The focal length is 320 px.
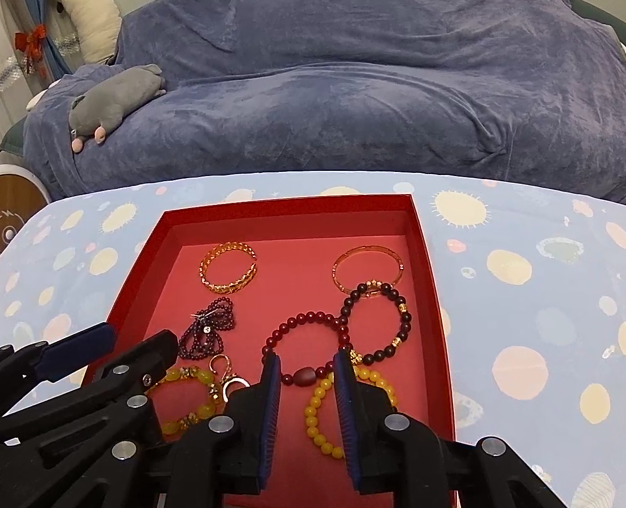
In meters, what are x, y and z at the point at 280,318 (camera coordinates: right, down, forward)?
(-0.026, 0.052, 0.252)

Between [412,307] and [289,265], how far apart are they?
11.6 centimetres

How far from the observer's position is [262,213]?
29.5cm

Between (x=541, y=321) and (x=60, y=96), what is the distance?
60.78 inches

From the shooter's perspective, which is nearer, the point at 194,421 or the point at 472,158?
the point at 194,421

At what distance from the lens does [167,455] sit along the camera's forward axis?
0.065m

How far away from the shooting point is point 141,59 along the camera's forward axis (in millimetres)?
1155

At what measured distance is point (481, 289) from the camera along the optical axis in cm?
24.7

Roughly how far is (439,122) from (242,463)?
808 millimetres

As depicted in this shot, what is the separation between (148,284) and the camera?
0.876 feet

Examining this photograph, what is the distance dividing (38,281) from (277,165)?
2.060 feet

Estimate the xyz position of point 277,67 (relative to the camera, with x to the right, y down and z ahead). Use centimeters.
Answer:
(-12.5, -68.5, 102.7)

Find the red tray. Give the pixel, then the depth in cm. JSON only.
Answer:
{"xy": [433, 350], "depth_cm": 18.5}

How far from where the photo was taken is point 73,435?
0.059 meters

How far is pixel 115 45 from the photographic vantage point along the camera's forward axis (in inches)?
45.52

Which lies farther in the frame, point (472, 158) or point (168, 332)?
point (472, 158)

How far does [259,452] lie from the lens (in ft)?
0.220

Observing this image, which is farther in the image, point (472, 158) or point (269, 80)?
point (269, 80)
